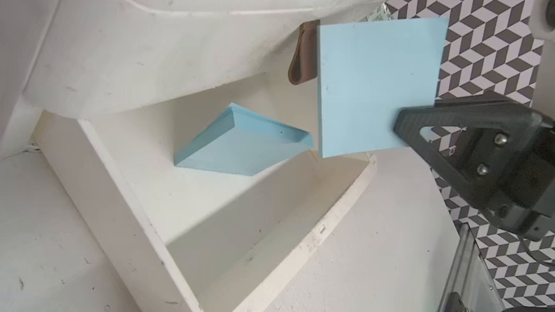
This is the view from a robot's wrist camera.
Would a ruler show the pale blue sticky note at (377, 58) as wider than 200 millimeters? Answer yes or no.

no

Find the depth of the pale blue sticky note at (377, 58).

about 21.8 centimeters

